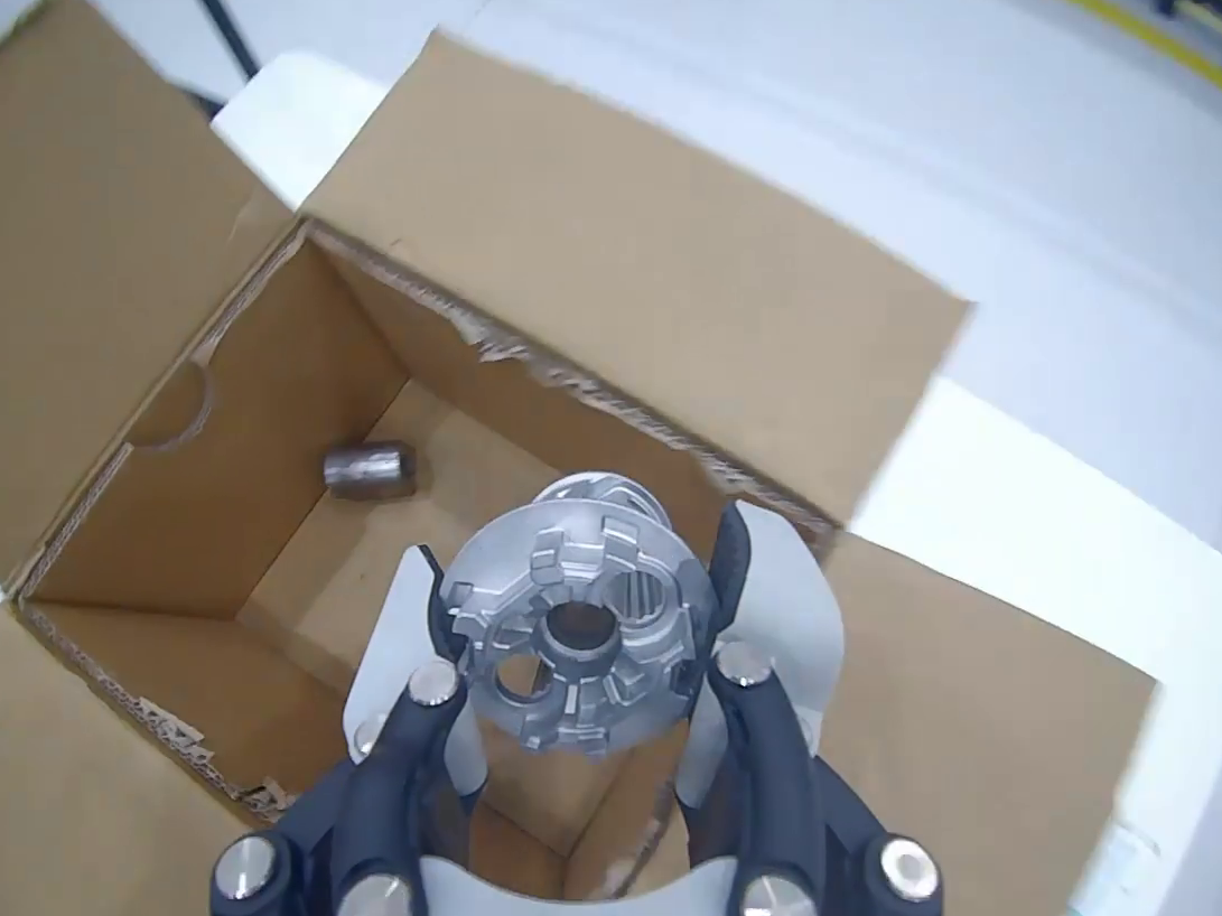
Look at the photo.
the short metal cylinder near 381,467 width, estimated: 38 millimeters
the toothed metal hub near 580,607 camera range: 110 millimeters
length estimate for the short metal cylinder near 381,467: 62 millimeters
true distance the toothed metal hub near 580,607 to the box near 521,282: 189 millimeters
